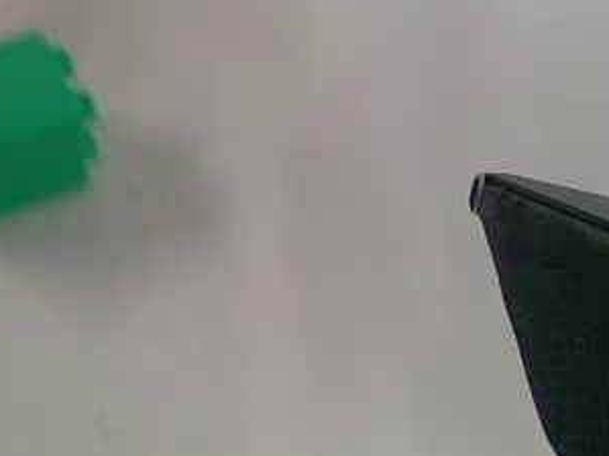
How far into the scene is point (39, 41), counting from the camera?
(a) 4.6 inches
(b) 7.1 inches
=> b
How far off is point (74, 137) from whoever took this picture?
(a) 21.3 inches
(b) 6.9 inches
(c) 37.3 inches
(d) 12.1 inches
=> b
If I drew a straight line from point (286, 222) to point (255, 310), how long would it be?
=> 1.0 inches
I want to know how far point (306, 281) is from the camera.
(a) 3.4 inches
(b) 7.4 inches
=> b
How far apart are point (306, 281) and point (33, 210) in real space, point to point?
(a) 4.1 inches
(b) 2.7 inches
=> b
